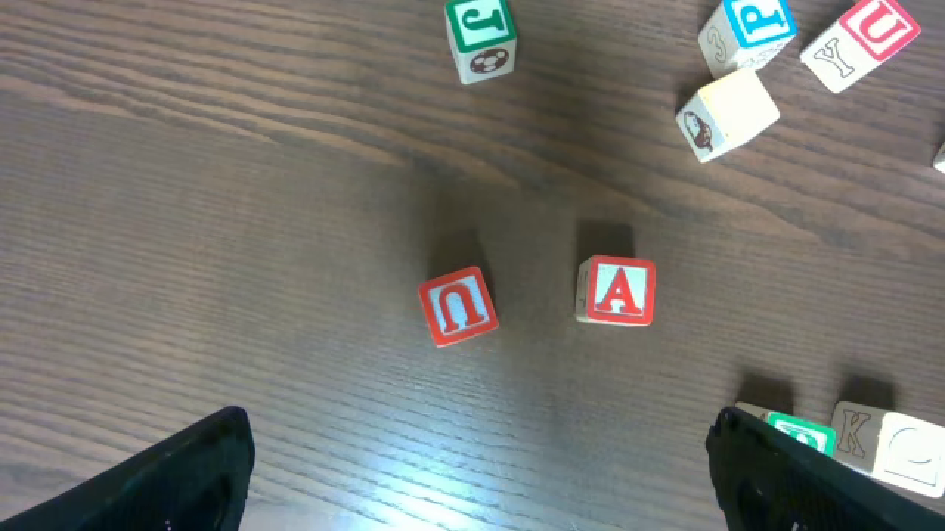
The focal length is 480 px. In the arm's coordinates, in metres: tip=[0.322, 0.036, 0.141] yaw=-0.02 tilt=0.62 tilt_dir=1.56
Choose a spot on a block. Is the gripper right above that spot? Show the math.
Block: pixel (454, 294)
Spot straight below the gripper: (475, 380)
Error right in the image ≈ -0.010 m
Error up in the image ≈ 0.041 m
Image right, in the arm's axes = (cos(yaw), sin(yaw)) = (cos(-0.02), sin(-0.02)) = (1.000, -0.020)
Image up, in the arm's axes = (-sin(yaw), cos(yaw)) = (0.020, 1.000)
Move = error right · image right + error up · image up = -0.010 · (1.000, -0.020) + 0.041 · (0.020, 1.000) = (-0.009, 0.041) m
New position = tip + move = (0.322, 0.036) + (-0.009, 0.041) = (0.313, 0.077) m
Length of the move = √((-0.009)² + 0.041²) = 0.042 m
Lined up (within 0.02 m)? 0.042 ≥ 0.02, so no
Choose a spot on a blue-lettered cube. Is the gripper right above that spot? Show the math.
Blue-lettered cube: pixel (749, 28)
Spot straight below the gripper: (475, 380)
Error right in the image ≈ 0.134 m
Error up in the image ≈ 0.172 m
Image right, in the arm's axes = (cos(yaw), sin(yaw)) = (cos(-0.02), sin(-0.02)) = (1.000, -0.020)
Image up, in the arm's axes = (-sin(yaw), cos(yaw)) = (0.020, 1.000)
Move = error right · image right + error up · image up = 0.134 · (1.000, -0.020) + 0.172 · (0.020, 1.000) = (0.137, 0.169) m
New position = tip + move = (0.322, 0.036) + (0.137, 0.169) = (0.459, 0.205) m
Length of the move = √(0.137² + 0.169²) = 0.218 m
Lined up (within 0.02 m)? 0.218 ≥ 0.02, so no
